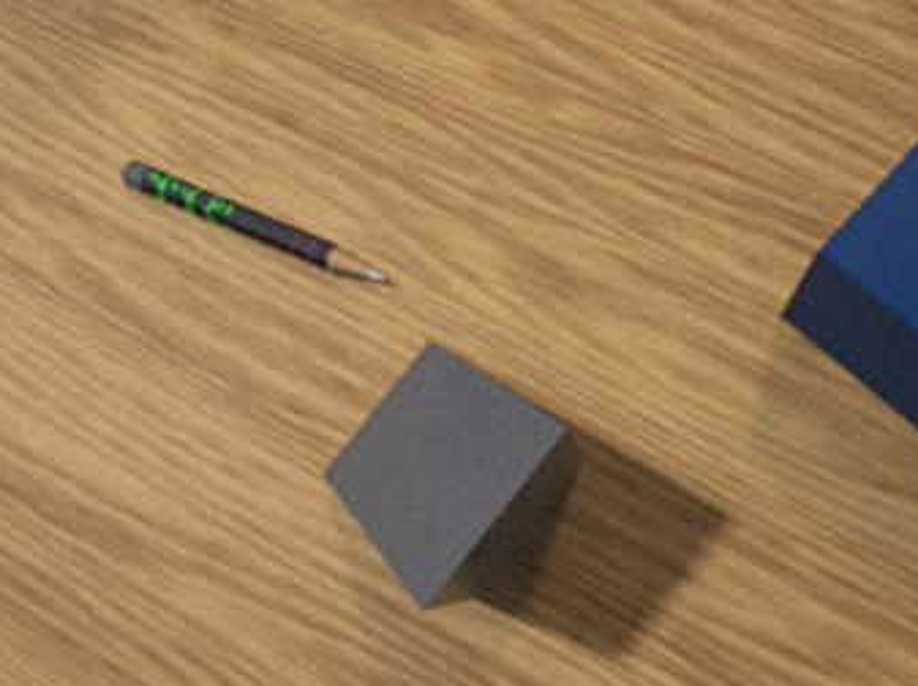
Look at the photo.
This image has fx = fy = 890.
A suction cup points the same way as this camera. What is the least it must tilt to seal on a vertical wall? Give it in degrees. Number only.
72
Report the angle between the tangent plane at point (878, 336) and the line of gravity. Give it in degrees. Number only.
0
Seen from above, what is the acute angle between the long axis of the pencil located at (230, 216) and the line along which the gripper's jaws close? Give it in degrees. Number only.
24
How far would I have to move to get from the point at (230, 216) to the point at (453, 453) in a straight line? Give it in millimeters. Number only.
106
